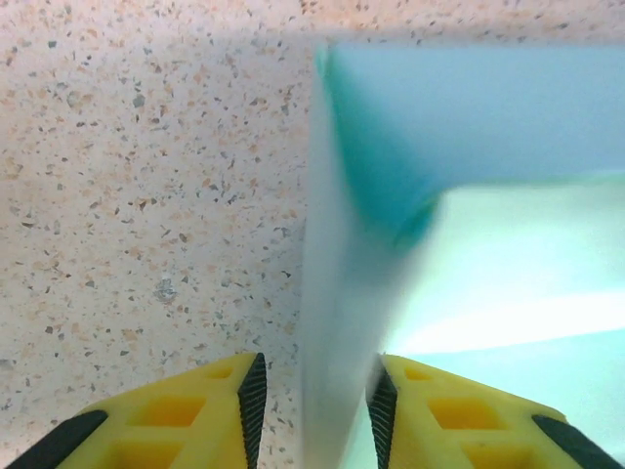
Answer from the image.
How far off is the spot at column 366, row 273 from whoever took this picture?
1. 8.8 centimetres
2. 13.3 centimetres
2. 13.3 centimetres

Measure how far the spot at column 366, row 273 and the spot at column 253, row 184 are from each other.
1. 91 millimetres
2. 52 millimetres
2. 52 millimetres

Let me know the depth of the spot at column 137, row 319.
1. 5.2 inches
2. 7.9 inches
1. 5.2 inches

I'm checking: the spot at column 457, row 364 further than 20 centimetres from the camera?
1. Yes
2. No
2. No

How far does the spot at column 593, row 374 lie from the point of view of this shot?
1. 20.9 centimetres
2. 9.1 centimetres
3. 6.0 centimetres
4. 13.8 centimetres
4. 13.8 centimetres

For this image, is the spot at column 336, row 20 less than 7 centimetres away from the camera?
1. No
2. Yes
1. No

